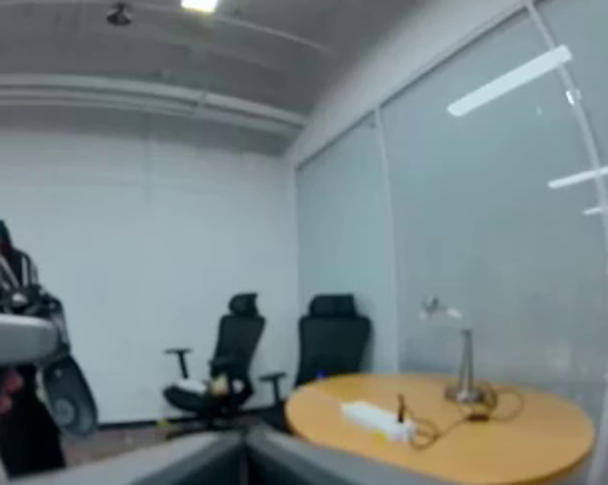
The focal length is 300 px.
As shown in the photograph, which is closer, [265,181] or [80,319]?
[80,319]

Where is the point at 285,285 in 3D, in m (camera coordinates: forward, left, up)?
(2.824, 0.173, -0.403)

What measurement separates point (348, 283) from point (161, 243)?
5.159 ft

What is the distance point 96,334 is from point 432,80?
9.572 ft

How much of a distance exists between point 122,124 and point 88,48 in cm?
82.0

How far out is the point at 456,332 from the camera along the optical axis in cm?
141.5

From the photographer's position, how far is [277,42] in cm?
268.4

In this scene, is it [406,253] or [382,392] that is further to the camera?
[406,253]

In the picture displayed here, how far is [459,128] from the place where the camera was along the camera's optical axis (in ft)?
4.892

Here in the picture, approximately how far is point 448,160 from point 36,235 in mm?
2924

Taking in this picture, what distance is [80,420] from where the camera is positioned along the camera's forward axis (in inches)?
43.26

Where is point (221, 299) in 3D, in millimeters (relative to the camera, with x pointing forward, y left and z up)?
(2517, 719, -493)

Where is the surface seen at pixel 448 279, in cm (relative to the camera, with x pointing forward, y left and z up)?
(149.8, -73.9, -17.1)

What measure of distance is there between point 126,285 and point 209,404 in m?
1.206

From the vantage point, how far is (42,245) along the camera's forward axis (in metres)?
1.850

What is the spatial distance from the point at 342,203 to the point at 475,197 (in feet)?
3.407

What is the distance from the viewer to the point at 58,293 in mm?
1847

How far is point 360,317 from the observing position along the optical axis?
1.947 metres

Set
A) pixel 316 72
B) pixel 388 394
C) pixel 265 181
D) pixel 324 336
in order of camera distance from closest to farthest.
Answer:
pixel 388 394
pixel 324 336
pixel 316 72
pixel 265 181

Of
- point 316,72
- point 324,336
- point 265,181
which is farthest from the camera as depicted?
point 265,181

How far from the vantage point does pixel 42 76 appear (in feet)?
5.196

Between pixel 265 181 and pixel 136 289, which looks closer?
pixel 136 289

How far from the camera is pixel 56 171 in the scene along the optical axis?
201.2 cm
